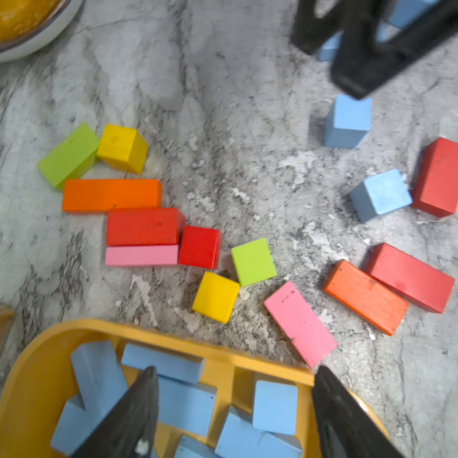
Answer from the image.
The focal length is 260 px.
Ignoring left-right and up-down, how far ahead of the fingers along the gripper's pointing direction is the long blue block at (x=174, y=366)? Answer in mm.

64

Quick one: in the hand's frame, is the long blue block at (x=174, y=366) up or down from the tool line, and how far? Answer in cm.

down 7.9

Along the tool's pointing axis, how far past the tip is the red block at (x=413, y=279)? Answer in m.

0.104

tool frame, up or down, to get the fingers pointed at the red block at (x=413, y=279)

down

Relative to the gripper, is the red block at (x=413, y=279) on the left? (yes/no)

no

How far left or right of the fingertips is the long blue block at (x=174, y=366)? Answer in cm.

left 4.2

